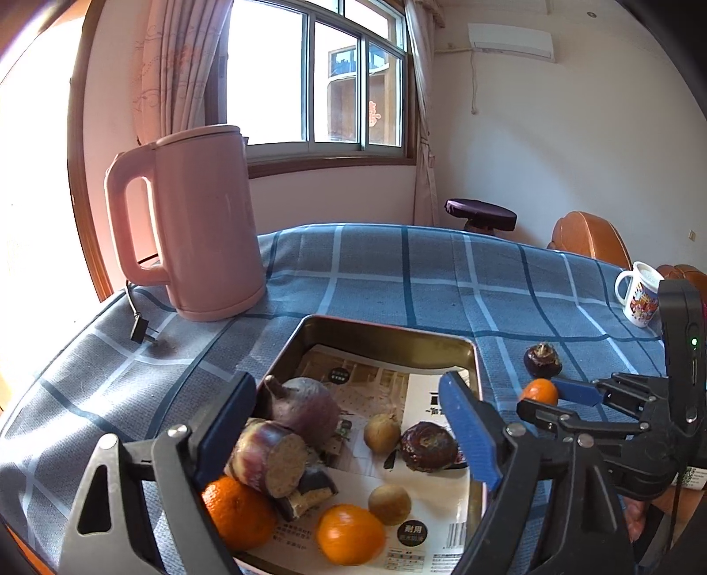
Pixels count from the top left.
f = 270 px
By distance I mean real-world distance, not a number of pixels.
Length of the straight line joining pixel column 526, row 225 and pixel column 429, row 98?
The distance is about 142.3 cm.
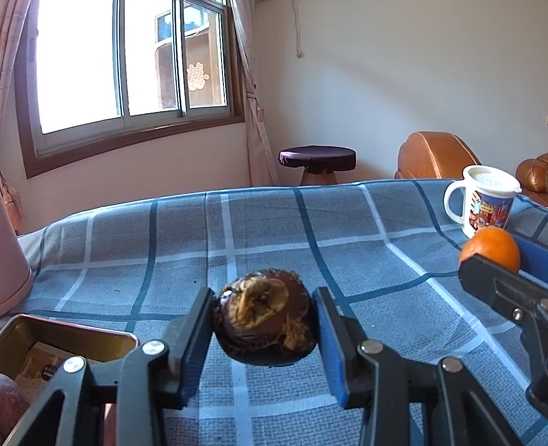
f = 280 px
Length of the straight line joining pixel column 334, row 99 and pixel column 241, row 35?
The distance is about 98.7 cm.
